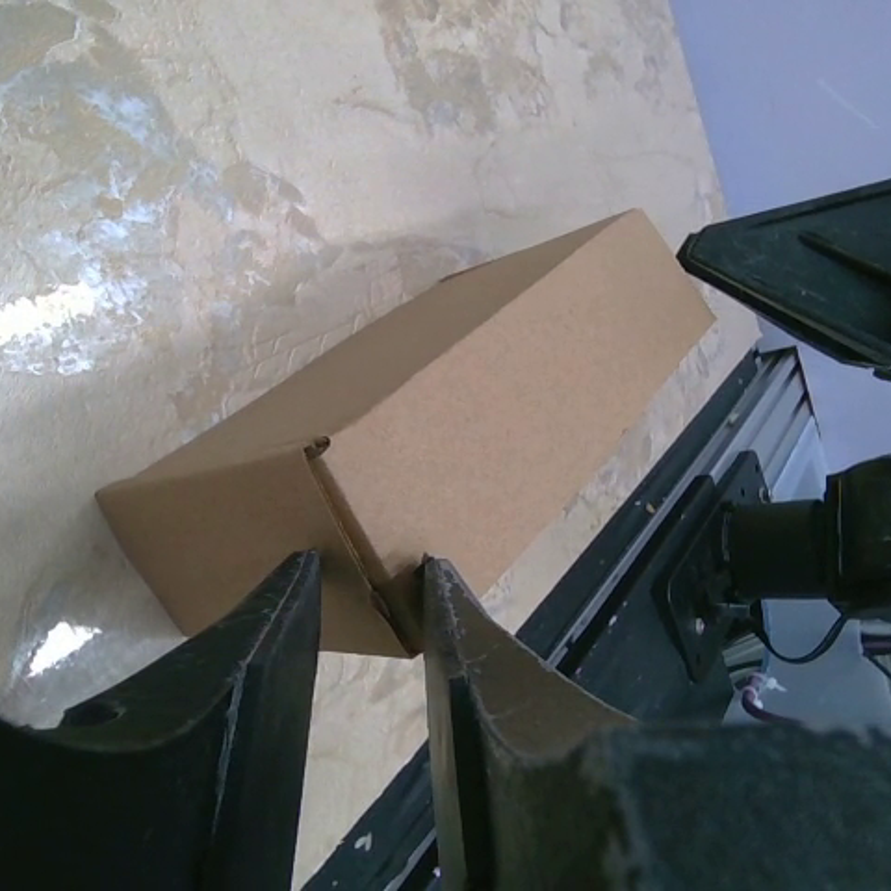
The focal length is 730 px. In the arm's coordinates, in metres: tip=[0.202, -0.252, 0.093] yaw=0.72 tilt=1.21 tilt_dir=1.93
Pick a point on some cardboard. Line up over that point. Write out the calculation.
Cardboard: at (440, 435)
Going straight down, the gripper lands at: (369, 571)
Offset right in the image ≈ 0.012 m
Offset up in the image ≈ 0.029 m
Image right, in the arm's axes = (cos(yaw), sin(yaw)) = (cos(0.72), sin(0.72)) = (0.752, 0.659)
Image up, in the arm's axes = (-sin(yaw), cos(yaw)) = (-0.659, 0.752)
Move = offset right × image right + offset up × image up = 0.012 × (0.752, 0.659) + 0.029 × (-0.659, 0.752) = (-0.010, 0.030) m
New position = tip + move = (0.202, -0.252) + (-0.010, 0.030) = (0.192, -0.222) m
Distance to move = √((-0.010)² + 0.030²) = 0.032 m
Lined up before the move (within 0.02 m)? 0.032 ≥ 0.02, so no
